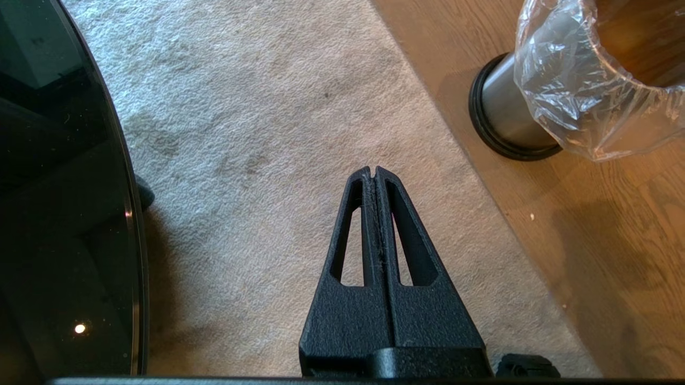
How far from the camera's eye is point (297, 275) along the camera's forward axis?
670 millimetres

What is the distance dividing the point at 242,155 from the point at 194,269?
23.8 centimetres

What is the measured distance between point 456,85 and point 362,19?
0.247 metres

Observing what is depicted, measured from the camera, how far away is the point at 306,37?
2.410 ft

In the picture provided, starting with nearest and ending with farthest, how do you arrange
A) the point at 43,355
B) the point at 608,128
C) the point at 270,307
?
the point at 43,355 < the point at 608,128 < the point at 270,307

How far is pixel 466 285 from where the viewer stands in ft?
2.223

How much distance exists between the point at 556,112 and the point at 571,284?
1.356 feet

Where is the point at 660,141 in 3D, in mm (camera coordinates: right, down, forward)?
(390, -73, 429)

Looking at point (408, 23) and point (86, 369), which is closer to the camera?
point (86, 369)

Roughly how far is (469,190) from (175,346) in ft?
2.092

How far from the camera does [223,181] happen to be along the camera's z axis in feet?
2.250

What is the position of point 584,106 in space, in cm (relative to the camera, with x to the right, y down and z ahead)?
(29.0, -11.4, 42.1)

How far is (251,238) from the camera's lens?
0.674m

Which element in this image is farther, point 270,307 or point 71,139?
point 270,307

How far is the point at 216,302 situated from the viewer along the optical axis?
2.154 feet

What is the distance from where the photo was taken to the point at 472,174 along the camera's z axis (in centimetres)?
70.7

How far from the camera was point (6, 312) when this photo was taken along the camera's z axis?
0.749ft
